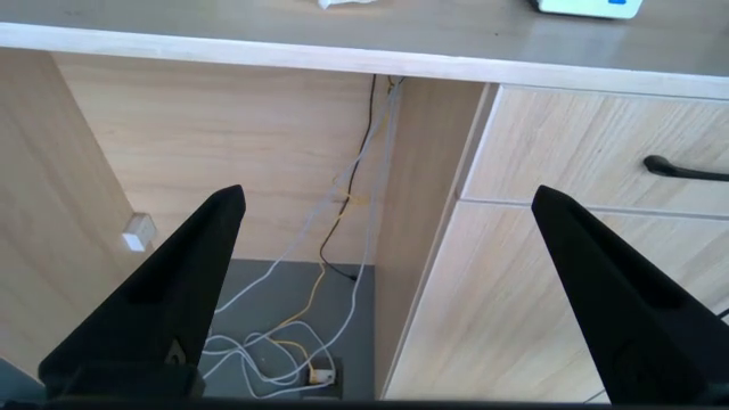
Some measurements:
Depth reading at the point at (305,253)? Answer in a sentence.
Answer:
Along the camera's viewing axis, the point at (305,253) is 125.0 centimetres out.
In this picture, how far from the camera is the point at (500,172)? Answer in a sentence.
Answer:
The distance between the lens and the point at (500,172) is 35.0 centimetres.
What's the distance to the point at (491,32) from the camera position? Answer in a sentence.
Answer:
From the lens, the point at (491,32) is about 31.4 centimetres away.
